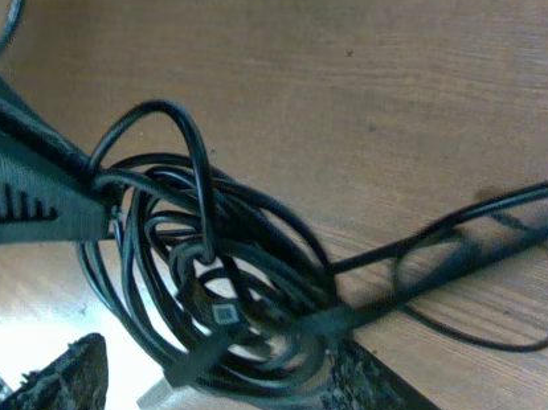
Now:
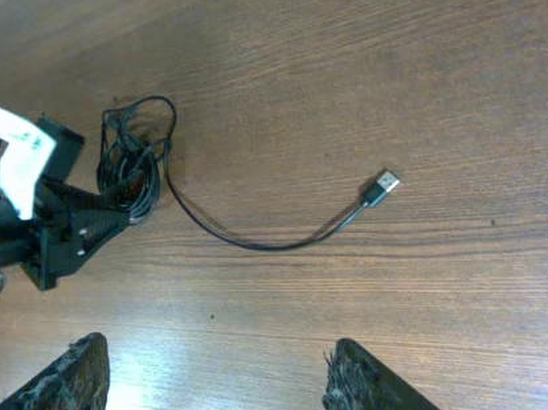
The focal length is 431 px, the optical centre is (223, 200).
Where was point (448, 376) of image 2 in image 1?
out of view
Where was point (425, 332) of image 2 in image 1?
out of view
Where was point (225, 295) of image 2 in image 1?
[405, 338]
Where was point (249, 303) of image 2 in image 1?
[435, 362]
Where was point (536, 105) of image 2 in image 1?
out of view
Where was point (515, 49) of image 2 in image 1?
out of view
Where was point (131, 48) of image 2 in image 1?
out of view
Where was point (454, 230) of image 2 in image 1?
out of view
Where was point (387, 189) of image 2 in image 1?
out of view
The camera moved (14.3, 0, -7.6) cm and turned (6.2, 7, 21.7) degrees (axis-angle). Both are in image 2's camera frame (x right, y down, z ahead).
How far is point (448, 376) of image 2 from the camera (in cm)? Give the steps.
Match in image 1: out of view, so can't triangulate
Depth by eye ≈ 33.2 cm
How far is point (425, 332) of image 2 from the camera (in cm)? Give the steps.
Match in image 1: out of view, so can't triangulate
Depth by eye ≈ 34.0 cm
